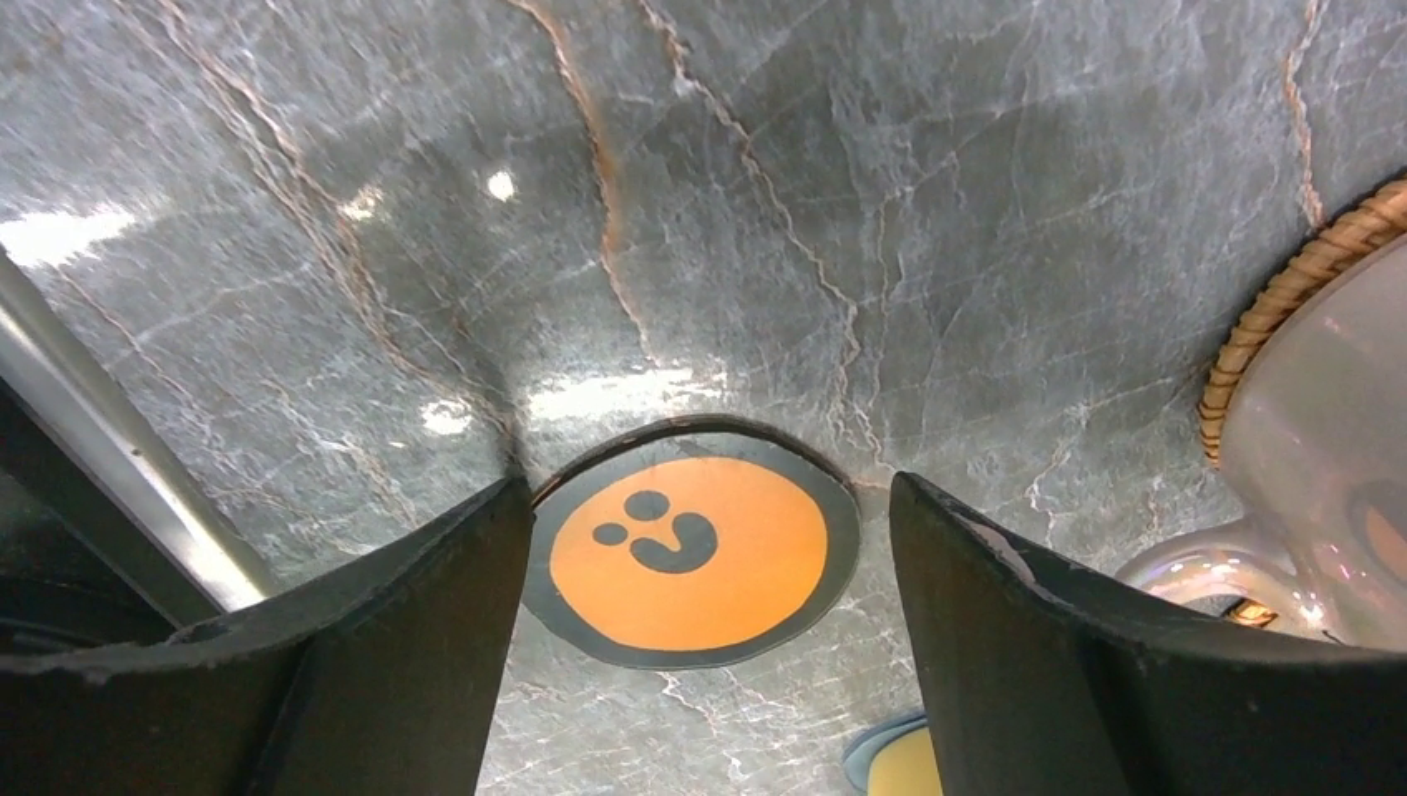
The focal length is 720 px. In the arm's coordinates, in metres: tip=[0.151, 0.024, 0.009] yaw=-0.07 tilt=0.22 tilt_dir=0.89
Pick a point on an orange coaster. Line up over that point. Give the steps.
Orange coaster: pixel (696, 538)
Going straight down, the gripper lands at: (703, 476)
Error right in the image ~ -0.002 m
Error up in the image ~ -0.021 m
Image right, in the arm's axes = (cos(yaw), sin(yaw)) = (cos(-0.07), sin(-0.07)) = (0.998, -0.070)
Image up, in the arm's axes = (-sin(yaw), cos(yaw)) = (0.070, 0.998)
Move = error right * image right + error up * image up = -0.002 * (0.998, -0.070) + (-0.021) * (0.070, 0.998) = (-0.003, -0.021) m
Goal = tip + move = (0.151, 0.024) + (-0.003, -0.021) = (0.148, 0.003) m
Length of the move = sqrt((-0.003)**2 + (-0.021)**2) = 0.021 m
Lined up before moving (within 0.02 m)? 0.021 >= 0.02, so no
